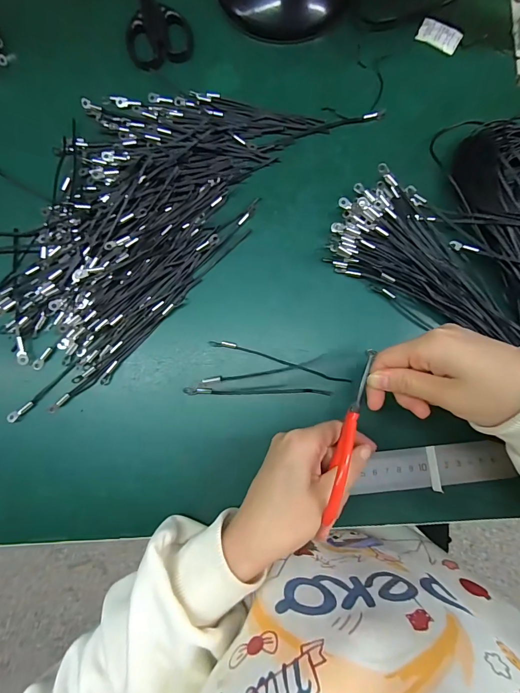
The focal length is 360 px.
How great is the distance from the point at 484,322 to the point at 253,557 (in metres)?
0.26

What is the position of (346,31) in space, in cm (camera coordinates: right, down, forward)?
(8.5, -30.9, 35.2)

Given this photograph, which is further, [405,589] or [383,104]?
[383,104]

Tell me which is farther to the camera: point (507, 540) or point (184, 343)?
point (507, 540)

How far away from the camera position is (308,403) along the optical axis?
30.9 cm

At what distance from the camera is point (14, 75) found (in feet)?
1.14

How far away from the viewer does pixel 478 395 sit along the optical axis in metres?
0.21

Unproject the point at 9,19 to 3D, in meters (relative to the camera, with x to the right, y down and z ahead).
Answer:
(-0.250, -0.326, 0.358)

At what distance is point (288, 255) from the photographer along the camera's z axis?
32.4 centimetres

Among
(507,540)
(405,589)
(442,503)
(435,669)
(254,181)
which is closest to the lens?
(435,669)

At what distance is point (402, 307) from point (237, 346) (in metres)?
0.15

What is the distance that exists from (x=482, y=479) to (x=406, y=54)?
398 millimetres

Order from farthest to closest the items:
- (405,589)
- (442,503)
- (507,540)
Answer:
(507,540)
(442,503)
(405,589)

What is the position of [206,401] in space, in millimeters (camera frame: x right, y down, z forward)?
(-46, 48, 312)

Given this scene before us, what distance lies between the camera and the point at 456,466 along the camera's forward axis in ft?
0.98

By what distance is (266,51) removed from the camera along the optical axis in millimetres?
352

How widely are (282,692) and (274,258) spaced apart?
29.1 centimetres

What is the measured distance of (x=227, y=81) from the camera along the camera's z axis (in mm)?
343

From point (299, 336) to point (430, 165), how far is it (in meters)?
0.20

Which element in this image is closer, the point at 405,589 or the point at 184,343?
the point at 405,589

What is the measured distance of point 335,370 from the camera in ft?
1.03

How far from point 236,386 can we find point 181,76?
11.87 inches

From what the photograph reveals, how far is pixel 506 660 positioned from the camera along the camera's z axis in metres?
0.20
